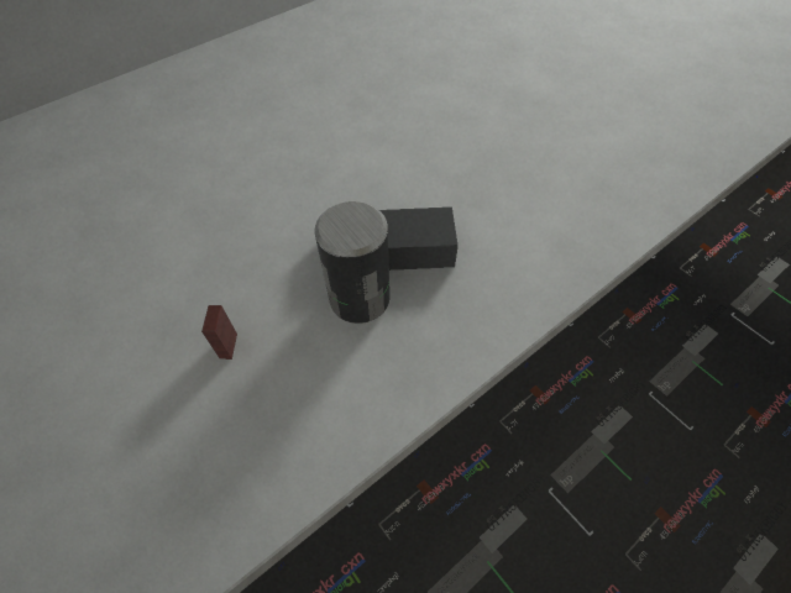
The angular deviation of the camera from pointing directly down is 34 degrees.
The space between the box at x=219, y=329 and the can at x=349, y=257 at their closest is 4.0 inches.
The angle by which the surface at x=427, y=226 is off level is 0 degrees.
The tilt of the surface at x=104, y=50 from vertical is 0 degrees.
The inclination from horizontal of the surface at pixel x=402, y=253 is 88 degrees.
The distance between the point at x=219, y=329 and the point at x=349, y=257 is 5.8 inches.
